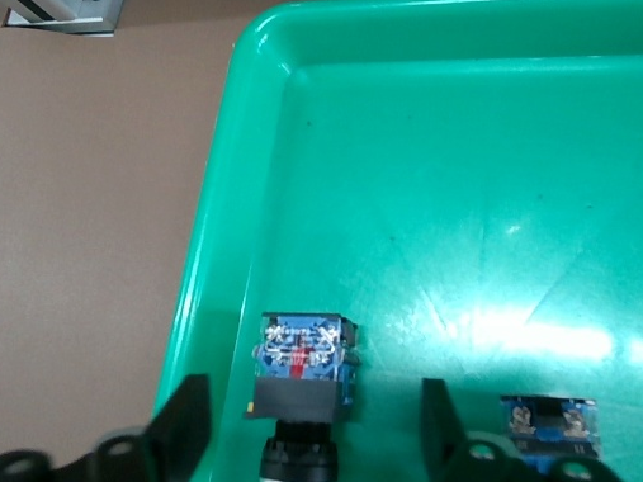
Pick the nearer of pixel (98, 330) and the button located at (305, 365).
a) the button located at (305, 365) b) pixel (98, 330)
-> a) the button located at (305, 365)
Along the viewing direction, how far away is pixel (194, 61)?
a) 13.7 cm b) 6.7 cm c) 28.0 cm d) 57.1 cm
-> c) 28.0 cm
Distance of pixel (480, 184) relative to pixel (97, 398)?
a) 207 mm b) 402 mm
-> a) 207 mm
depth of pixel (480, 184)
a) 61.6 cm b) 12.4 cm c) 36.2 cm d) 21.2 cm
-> d) 21.2 cm
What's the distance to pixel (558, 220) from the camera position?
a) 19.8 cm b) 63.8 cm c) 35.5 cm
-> a) 19.8 cm
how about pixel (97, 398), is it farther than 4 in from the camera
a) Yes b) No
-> a) Yes
